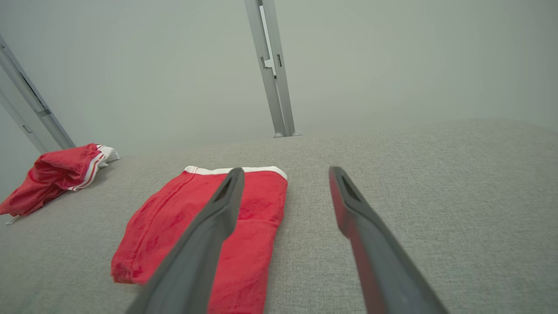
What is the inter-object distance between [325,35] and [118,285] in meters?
0.685

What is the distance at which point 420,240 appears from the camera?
20.4cm

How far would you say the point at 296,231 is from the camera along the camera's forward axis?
0.237m

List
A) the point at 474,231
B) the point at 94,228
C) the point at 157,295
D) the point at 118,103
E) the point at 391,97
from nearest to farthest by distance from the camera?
the point at 157,295
the point at 474,231
the point at 94,228
the point at 391,97
the point at 118,103

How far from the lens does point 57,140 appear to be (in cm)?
93.3

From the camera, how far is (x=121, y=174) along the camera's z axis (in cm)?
45.3

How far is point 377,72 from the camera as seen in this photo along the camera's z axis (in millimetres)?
630

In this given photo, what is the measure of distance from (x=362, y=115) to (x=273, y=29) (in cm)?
38.5

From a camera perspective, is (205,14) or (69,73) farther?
(69,73)

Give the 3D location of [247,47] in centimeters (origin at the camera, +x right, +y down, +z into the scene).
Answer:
(-9.4, -33.7, 65.8)

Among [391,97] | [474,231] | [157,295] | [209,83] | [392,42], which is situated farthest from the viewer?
[209,83]

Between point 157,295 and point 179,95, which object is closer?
point 157,295

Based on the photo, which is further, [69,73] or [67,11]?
[69,73]

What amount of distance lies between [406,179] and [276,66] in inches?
20.94

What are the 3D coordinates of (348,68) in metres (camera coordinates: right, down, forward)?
(0.208, -0.263, 0.637)

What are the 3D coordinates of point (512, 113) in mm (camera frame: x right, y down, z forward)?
(726, -135, 630)

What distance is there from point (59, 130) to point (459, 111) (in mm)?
1575

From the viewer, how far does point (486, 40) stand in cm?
54.7

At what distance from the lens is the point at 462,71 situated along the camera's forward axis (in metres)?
0.594

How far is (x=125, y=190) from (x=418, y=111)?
0.803 m

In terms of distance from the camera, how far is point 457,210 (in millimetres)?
224

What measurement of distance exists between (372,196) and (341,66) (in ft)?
1.634

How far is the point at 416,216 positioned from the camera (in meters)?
0.227
